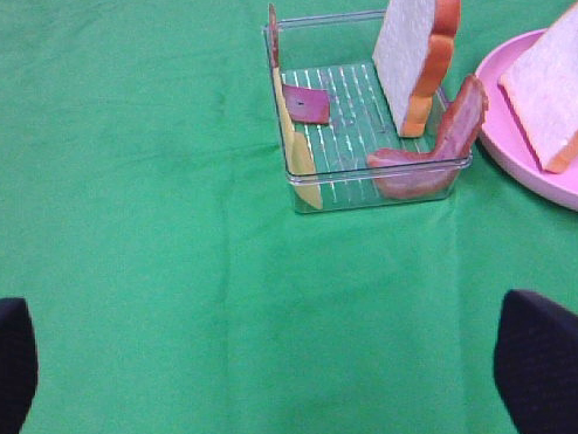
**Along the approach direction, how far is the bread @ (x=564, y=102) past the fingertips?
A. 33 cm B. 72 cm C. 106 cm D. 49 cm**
A. 33 cm

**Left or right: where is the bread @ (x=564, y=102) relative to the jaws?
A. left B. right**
B. right

